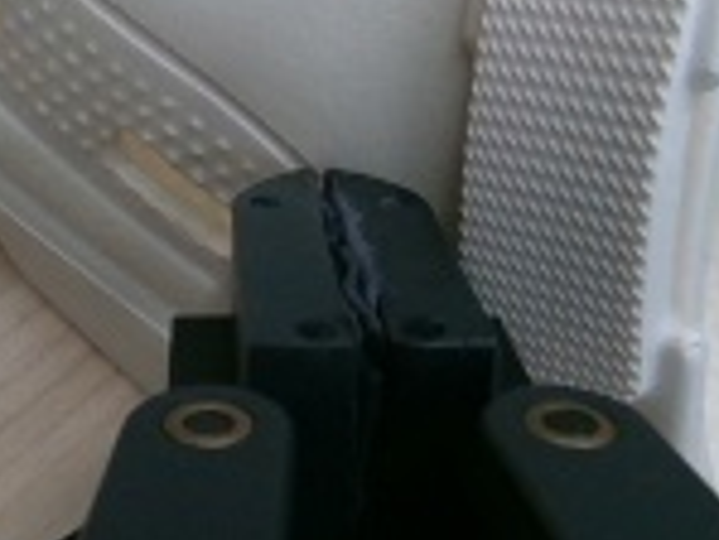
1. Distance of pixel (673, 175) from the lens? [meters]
0.087
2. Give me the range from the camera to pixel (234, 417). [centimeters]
7.4
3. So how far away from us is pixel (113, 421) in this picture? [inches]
5.6
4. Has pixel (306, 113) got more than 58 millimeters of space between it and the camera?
Yes.
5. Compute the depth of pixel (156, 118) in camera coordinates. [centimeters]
11.5
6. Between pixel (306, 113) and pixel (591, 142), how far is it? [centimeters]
2.7
